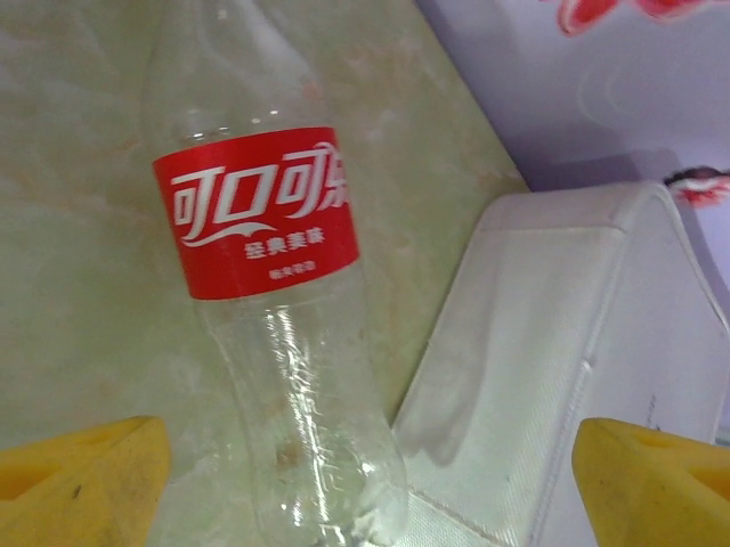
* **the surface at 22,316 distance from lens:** 14 cm
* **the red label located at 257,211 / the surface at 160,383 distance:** 9 cm
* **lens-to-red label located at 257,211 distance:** 13 cm
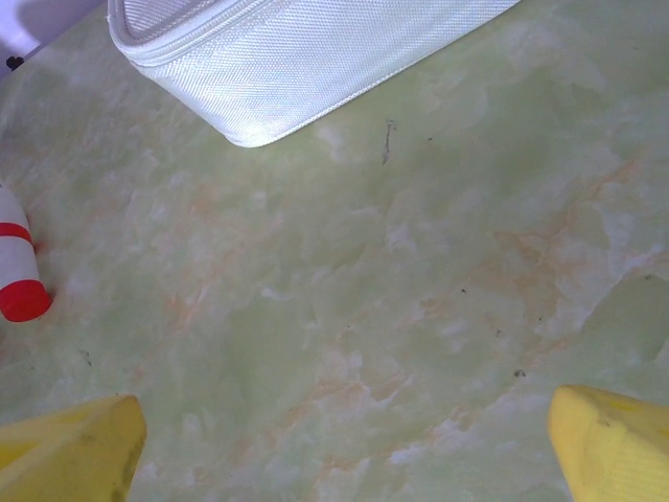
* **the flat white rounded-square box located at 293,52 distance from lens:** 20 cm
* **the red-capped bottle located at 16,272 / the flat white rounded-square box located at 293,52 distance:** 27 cm
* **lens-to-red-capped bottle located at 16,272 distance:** 31 cm
